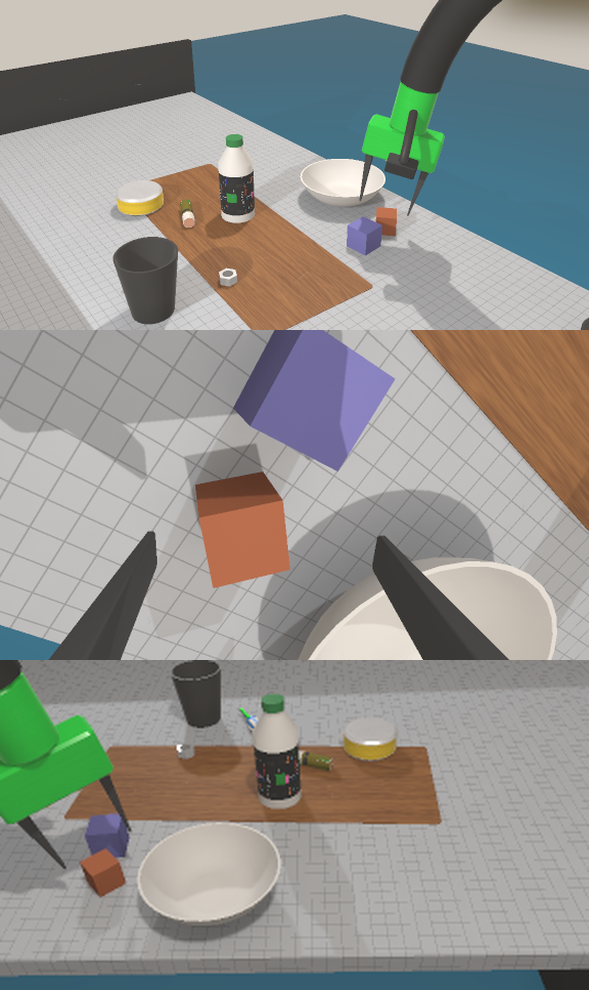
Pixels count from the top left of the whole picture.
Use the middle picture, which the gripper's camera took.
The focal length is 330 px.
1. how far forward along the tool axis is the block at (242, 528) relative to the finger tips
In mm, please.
Around 14 mm to go.
